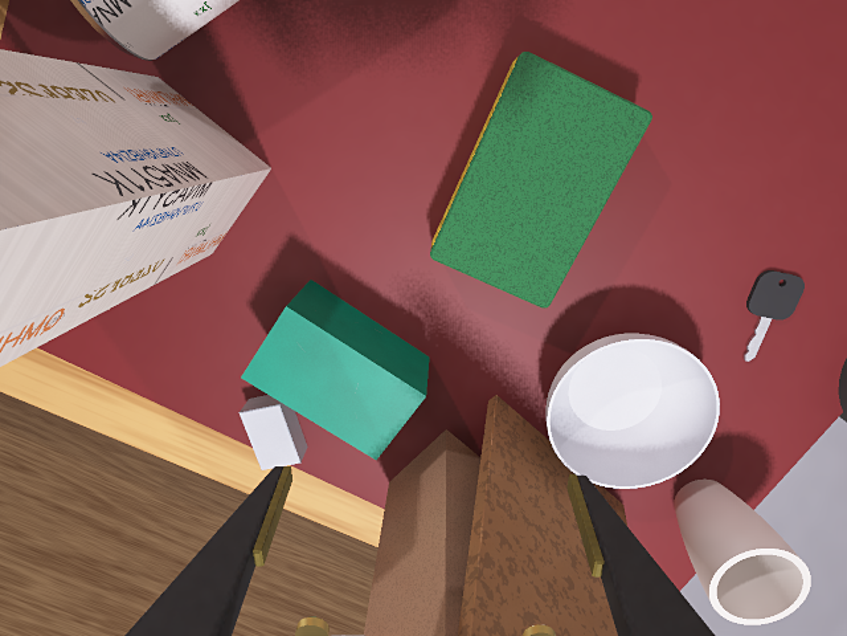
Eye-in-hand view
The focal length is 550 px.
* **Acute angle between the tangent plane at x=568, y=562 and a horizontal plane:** 78 deg
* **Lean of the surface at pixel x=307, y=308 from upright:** 0 deg
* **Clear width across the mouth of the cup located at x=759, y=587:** 4.1 centimeters
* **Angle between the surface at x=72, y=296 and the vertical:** 0 deg
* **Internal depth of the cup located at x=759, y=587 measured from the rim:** 6.3 centimeters
